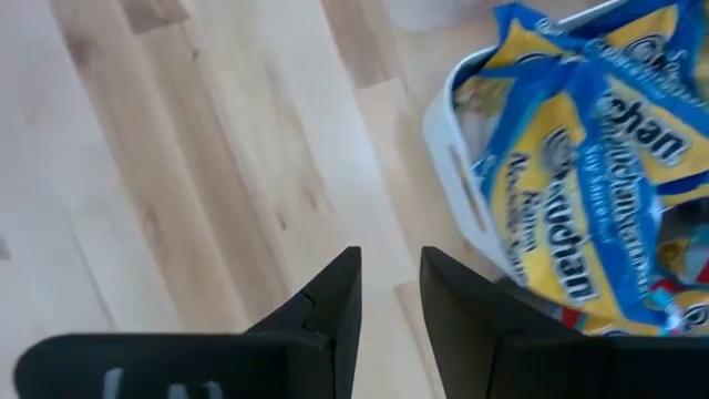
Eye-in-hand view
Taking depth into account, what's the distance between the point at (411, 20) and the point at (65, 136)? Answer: 26.1 cm
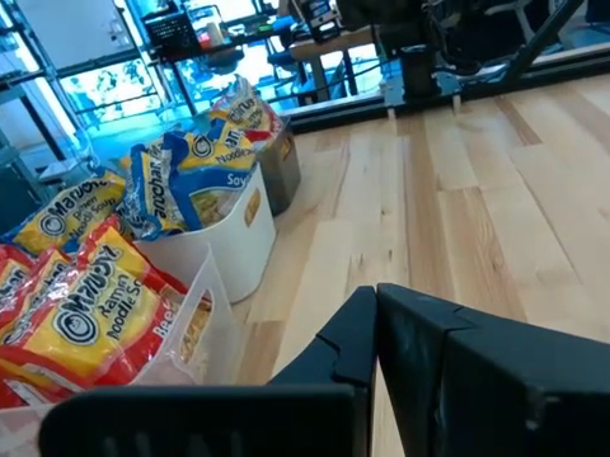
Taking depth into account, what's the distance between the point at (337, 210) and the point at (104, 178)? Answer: 24.8 cm
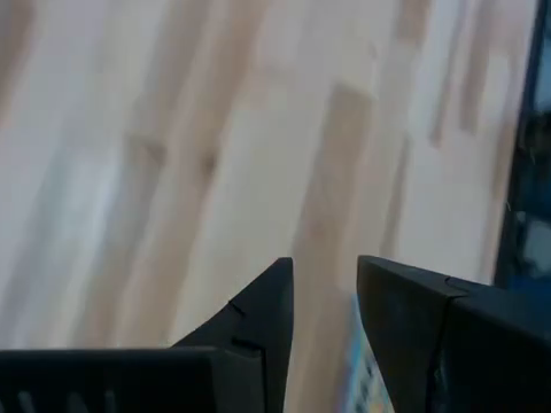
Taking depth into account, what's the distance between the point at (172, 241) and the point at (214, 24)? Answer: 20.6 cm
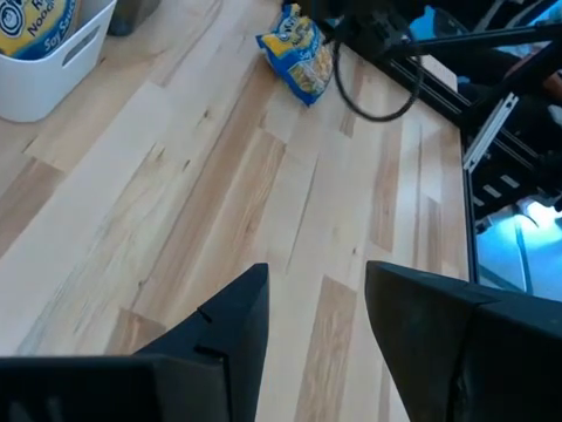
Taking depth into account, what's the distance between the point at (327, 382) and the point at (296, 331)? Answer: 5.5 cm
